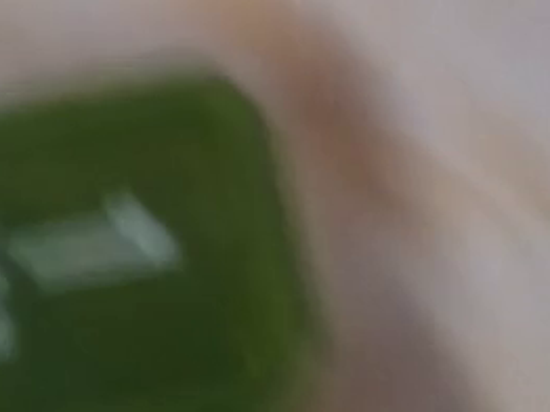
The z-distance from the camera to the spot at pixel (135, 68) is 0.110 metres.
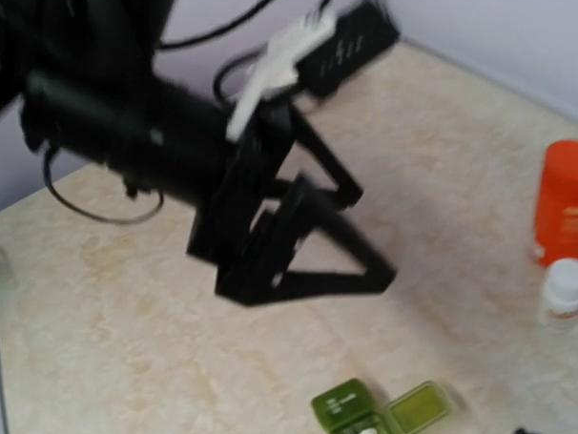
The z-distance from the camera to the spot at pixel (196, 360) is 0.408 metres.
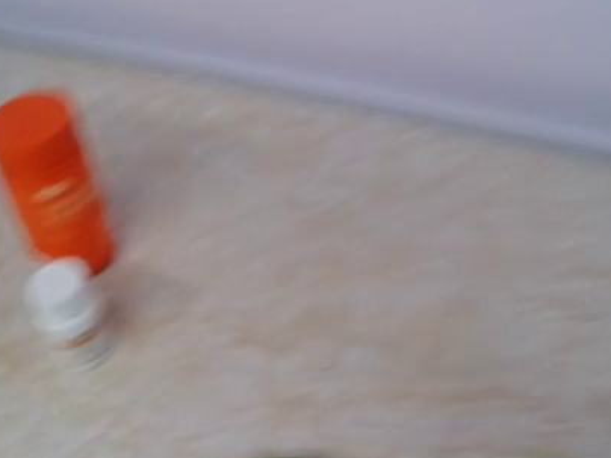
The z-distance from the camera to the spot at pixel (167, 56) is 0.653 metres.
